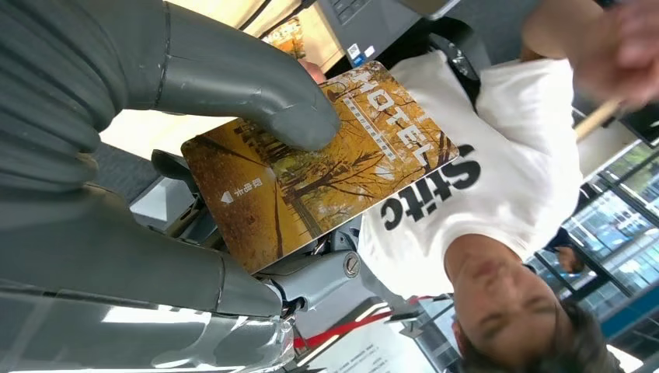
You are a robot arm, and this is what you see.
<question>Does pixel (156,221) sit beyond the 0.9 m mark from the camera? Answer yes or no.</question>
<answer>yes</answer>
